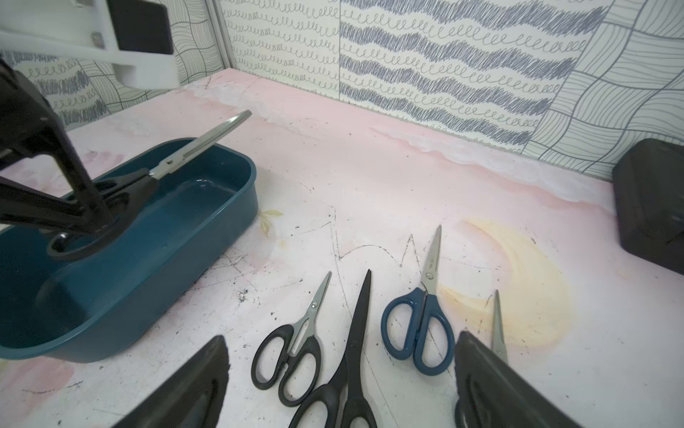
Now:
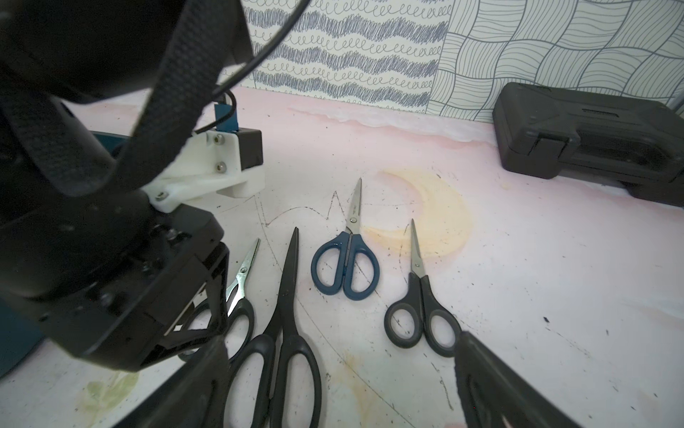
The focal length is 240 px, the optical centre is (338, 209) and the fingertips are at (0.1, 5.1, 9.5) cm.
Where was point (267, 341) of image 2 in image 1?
[332, 393]
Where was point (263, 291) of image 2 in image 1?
[331, 332]
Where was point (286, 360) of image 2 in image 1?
[349, 420]
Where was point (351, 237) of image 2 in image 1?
[426, 297]
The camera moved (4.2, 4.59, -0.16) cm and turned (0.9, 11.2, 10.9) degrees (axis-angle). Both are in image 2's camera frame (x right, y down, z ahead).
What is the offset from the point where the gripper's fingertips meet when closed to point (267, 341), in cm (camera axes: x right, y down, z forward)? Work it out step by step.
Match in image 1: (332, 393)
Lens distortion: small
Without the rotation = (332, 393) rotated by (-0.9, -11.2, -10.9) degrees = (321, 403)
Shift in y = 403 - 341 = 62 px
Pixels from centre = 403 - 209 = 194 px
Depth = (focal length * move down - pixels from centre * move ahead) / shift = (240 * 4.59 - 194 * (-0.16)) / 62 = (1101.6 - (-31.04)) / 62 = 1132.64 / 62 = 18.3 cm
Right of the camera ~ -5.4 cm
Down from the camera ~ 9.5 cm
Offset = (right, down, depth) - fingertips = (-5.4, 9.5, 18.3) - (0.1, 5.1, 9.5) = (-5.5, 4.4, 8.8) cm
Would the fingertips close on that exact spot? no
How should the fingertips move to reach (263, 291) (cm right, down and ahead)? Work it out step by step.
Match in image 1: (331, 332)
Lens distortion: small
Without the rotation = (331, 332) rotated by (-0.9, -11.2, -10.9) degrees = (308, 342)
Shift in y = 342 - 291 = 51 px
Pixels from centre = 342 - 209 = 133 px
Depth = (focal length * move down - pixels from centre * move ahead) / shift = (240 * 4.59 - 133 * (-0.16)) / 51 = (1101.6 - (-21.28)) / 51 = 1122.88 / 51 = 22.0 cm
Right of the camera ~ -6.9 cm
Down from the camera ~ 7.0 cm
Offset = (right, down, depth) - fingertips = (-6.9, 7.0, 22.0) - (0.1, 5.1, 9.5) = (-7.0, 1.9, 12.5) cm
Would the fingertips close on that exact spot? no
